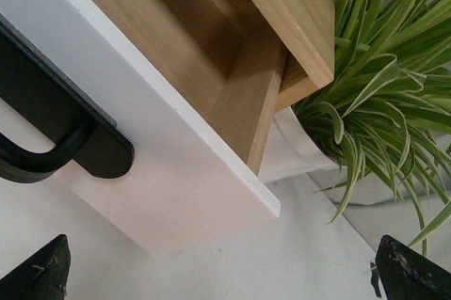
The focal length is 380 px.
Distance from the fingertips to the spider plant located at [393, 73]: 9.5 inches.
